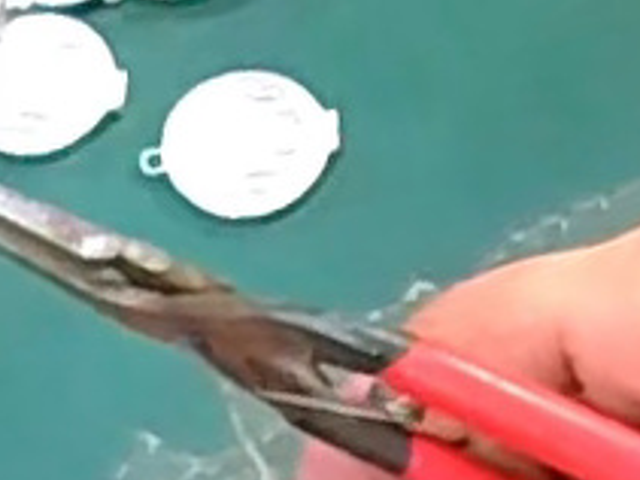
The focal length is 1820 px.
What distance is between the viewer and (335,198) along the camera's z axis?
328mm

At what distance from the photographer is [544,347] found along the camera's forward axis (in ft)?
0.801

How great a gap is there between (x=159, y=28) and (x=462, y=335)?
0.392 ft

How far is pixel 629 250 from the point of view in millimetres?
239

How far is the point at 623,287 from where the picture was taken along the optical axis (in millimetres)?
238

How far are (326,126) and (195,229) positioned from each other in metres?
0.030

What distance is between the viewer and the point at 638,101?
0.336m

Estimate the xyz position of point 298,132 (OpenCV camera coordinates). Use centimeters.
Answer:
(-0.4, -2.0, 33.2)

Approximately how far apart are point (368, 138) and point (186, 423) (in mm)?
63

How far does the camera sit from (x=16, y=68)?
0.341 meters

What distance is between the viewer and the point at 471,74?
0.337 metres

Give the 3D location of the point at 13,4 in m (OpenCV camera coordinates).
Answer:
(-0.058, -0.044, 0.347)

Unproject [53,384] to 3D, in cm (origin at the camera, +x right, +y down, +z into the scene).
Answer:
(-4.6, 2.5, 31.5)

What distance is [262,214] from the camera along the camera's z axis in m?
0.328

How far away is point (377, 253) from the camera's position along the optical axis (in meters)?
0.323
